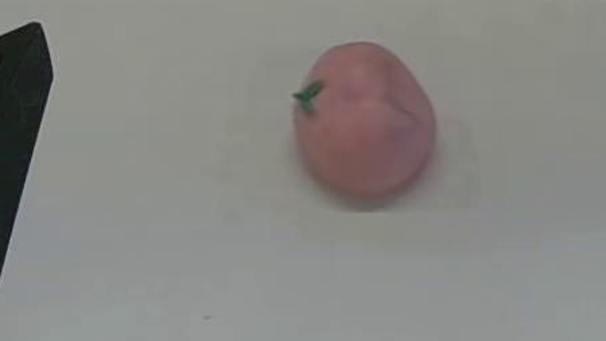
I'm about to grab the peach. How wide is it? Reply in plain English.
Answer:
About 3.0 inches across.
